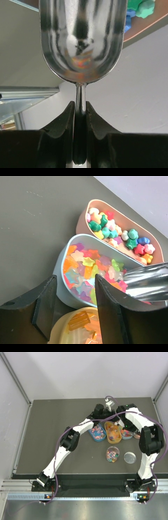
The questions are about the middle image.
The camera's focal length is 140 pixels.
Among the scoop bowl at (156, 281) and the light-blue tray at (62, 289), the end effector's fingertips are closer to the light-blue tray.
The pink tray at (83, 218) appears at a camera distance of 8.8 inches.
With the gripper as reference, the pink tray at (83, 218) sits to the right.
